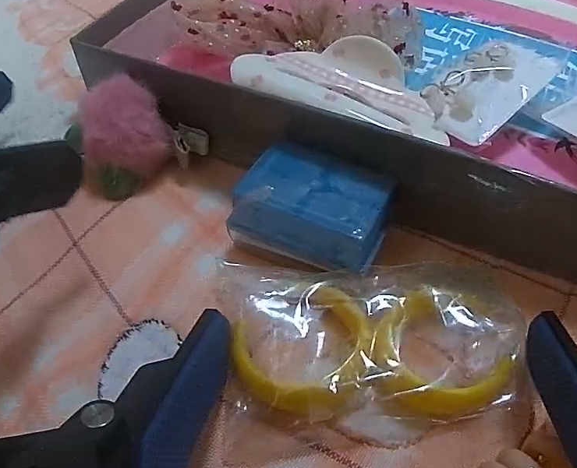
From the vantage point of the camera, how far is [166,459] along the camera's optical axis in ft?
0.265

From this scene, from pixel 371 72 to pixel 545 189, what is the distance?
7.4 cm

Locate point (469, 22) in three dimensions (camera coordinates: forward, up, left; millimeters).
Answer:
(231, 116, -96)

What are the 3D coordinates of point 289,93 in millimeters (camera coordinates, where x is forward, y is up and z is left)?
(145, 44, 0)

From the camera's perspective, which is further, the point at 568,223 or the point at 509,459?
the point at 568,223

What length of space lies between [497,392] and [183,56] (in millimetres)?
207

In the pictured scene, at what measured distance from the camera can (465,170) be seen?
0.121 metres

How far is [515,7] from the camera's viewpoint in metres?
0.244

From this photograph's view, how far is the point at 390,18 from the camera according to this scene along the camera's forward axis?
17.9 cm

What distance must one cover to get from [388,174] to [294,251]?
0.035m

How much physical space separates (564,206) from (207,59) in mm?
180

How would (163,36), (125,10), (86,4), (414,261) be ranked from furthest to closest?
1. (86,4)
2. (163,36)
3. (125,10)
4. (414,261)

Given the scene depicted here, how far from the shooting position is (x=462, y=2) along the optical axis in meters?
0.247

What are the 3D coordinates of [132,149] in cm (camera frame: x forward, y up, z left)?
(16.0, 2.8, 5.5)

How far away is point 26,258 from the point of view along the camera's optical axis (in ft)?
0.500

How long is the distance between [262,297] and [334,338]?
2.3cm

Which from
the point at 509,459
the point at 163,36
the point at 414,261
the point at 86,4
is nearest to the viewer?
the point at 509,459

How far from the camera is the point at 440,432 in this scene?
0.108 metres

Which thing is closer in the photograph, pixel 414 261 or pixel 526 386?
pixel 526 386

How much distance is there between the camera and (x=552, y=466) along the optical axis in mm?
94

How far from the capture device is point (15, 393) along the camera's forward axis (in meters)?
0.121

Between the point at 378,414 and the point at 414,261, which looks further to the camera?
the point at 414,261
